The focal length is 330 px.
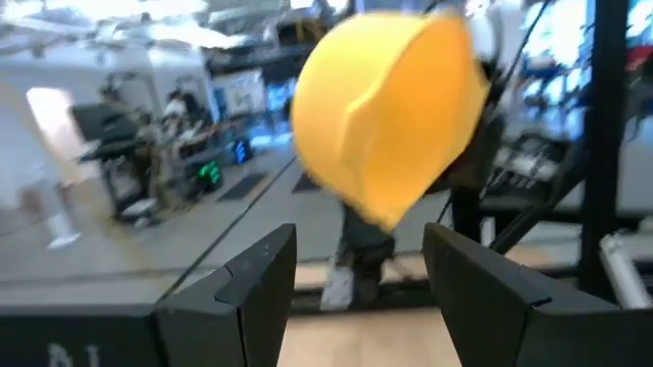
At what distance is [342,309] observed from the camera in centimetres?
56.9

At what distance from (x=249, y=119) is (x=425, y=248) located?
18.579ft

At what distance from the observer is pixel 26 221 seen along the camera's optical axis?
13.097 feet

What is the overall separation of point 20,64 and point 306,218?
12.479ft

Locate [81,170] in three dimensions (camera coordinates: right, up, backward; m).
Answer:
(-3.046, 0.199, -4.015)

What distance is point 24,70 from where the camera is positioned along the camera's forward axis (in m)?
3.822

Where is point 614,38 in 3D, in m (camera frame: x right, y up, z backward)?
(0.357, 0.186, -0.408)

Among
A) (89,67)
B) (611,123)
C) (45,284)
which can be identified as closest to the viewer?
(611,123)

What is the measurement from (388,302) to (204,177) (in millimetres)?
4583

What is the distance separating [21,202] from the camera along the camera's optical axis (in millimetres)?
3932

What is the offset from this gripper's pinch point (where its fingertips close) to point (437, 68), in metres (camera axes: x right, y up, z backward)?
(0.030, 0.063, -0.012)

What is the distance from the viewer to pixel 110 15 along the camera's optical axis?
4295 mm

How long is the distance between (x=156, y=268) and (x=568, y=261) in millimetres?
2923

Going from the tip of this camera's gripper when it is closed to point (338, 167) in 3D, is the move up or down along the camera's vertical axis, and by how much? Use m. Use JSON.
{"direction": "up", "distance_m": 0.026}

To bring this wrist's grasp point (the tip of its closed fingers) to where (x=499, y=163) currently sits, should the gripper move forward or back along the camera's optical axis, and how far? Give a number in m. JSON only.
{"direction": "forward", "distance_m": 0.156}

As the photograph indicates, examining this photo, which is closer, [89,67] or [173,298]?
[173,298]

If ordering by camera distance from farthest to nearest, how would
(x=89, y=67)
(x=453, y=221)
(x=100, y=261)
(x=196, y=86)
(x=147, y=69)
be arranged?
(x=196, y=86) → (x=147, y=69) → (x=89, y=67) → (x=100, y=261) → (x=453, y=221)

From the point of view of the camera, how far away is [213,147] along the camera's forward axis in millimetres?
4954

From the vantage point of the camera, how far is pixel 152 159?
412.5 cm

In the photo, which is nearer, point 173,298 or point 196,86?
point 173,298

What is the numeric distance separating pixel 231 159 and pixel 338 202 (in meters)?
2.682

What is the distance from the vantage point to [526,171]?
261mm

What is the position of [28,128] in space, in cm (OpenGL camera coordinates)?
(-354.8, 68.4, -385.0)

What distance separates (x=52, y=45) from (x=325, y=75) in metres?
5.405

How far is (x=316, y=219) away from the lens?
328.0cm

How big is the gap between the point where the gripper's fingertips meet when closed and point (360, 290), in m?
0.493

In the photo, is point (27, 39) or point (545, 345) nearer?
point (545, 345)
